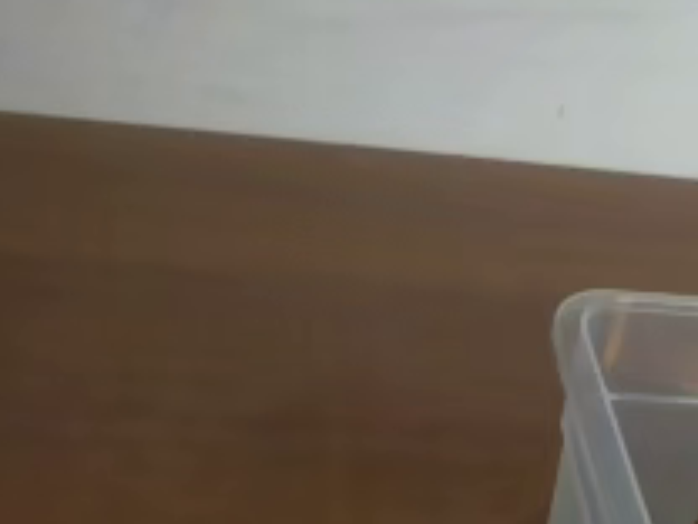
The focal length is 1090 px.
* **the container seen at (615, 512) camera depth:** 0.230m
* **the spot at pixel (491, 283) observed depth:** 0.502m
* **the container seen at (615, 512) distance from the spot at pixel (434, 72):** 0.409m
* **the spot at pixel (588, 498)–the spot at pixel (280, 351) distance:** 0.212m
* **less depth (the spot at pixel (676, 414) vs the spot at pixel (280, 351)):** the spot at pixel (676, 414)
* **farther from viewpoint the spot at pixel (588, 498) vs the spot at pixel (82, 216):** the spot at pixel (82, 216)
